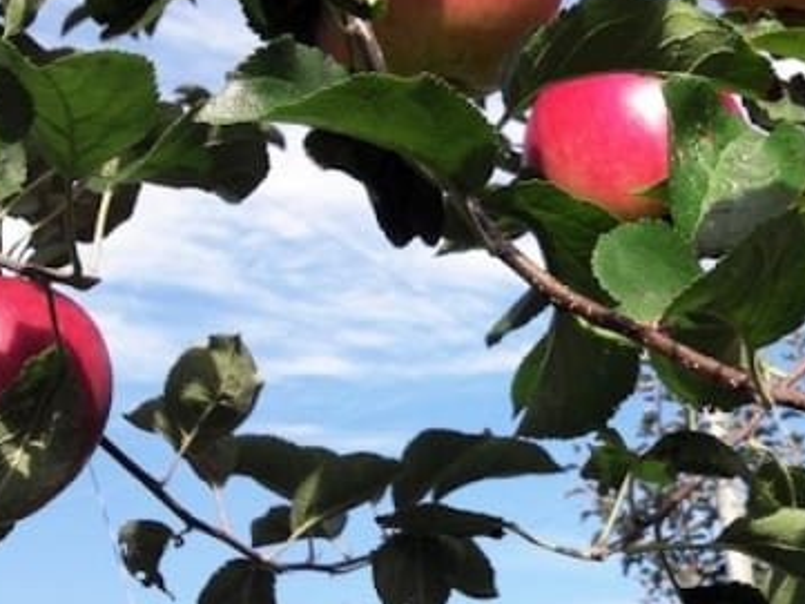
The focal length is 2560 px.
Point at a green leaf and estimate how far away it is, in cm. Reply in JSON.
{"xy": [362, 110], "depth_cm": 62.9}
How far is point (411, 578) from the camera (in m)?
0.880
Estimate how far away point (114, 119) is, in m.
0.722
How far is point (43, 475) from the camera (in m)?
0.790
